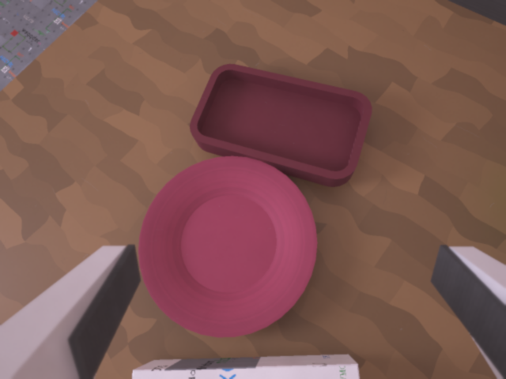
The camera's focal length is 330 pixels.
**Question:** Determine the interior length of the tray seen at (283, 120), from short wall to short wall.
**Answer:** approx. 14.3 centimeters

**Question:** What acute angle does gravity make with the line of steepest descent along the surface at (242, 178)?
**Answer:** approx. 70 degrees

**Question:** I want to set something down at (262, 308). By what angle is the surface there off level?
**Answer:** approx. 20 degrees

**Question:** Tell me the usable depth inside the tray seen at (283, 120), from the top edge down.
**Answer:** approx. 1.4 centimeters

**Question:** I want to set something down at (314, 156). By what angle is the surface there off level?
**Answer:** approx. 0 degrees

